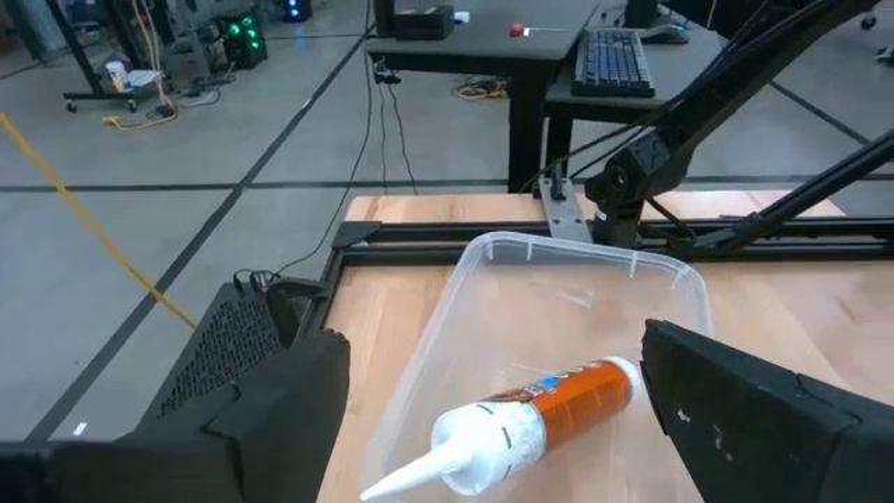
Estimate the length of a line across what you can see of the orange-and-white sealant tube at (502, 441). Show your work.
Actual size ≈ 4.6 cm
Edge pixels: (481, 401), (518, 470)
Size in the image = sqrt((518 - 481)^2 + (470 - 401)^2) = 78 px
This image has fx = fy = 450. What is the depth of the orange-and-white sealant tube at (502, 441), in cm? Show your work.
Distance from the camera = focal length * actual size / size in the image = 450 * 4.6 / 78 = 26.5 cm
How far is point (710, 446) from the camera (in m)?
0.081
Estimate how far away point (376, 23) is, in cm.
100.5
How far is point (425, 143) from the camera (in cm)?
285.4
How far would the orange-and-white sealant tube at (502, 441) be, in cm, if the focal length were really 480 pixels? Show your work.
Distance from the camera = focal length * actual size / size in the image = 480 * 4.6 / 78 = 28.3 cm
